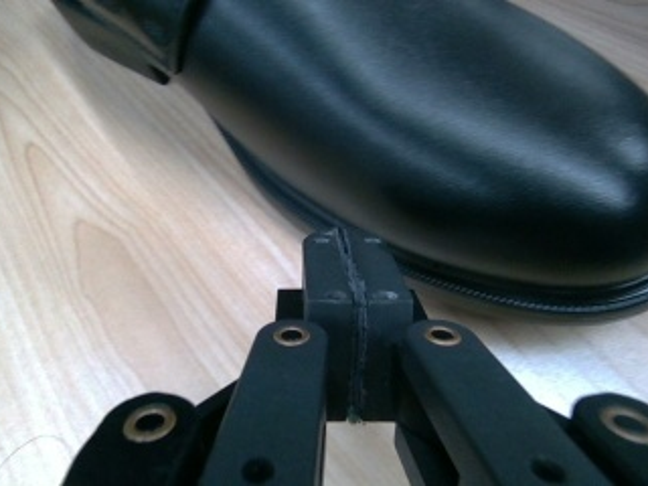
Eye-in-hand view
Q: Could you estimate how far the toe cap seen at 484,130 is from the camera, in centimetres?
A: Its depth is about 11.0 centimetres.
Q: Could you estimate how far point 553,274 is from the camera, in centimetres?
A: Its depth is about 11.2 centimetres.
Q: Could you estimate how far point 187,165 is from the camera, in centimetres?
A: Its depth is about 17.8 centimetres.
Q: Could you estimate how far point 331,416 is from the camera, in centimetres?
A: Its depth is about 8.3 centimetres.
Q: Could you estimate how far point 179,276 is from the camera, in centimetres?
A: Its depth is about 15.8 centimetres.
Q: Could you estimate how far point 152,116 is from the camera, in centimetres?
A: Its depth is about 19.3 centimetres.
